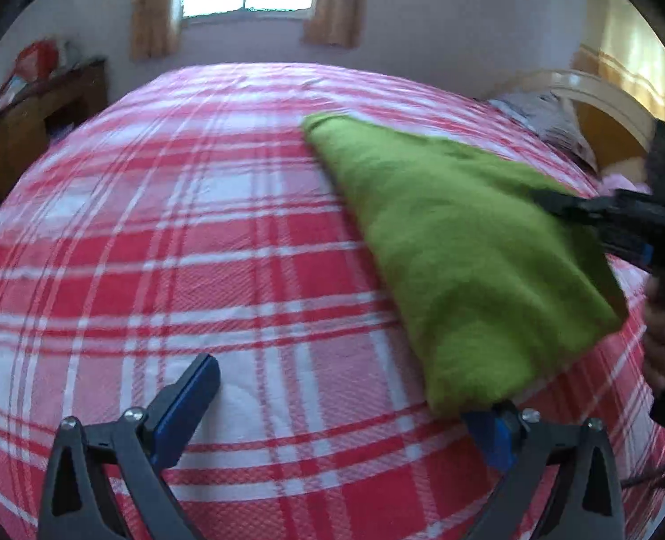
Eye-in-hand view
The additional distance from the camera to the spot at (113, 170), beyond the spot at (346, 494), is 4.7 inches.
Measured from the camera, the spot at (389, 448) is 3.6 inches away.
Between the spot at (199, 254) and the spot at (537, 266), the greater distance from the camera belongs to the spot at (199, 254).
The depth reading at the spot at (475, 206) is 5.0 inches.
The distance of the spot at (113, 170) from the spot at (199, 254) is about 7.2 inches.
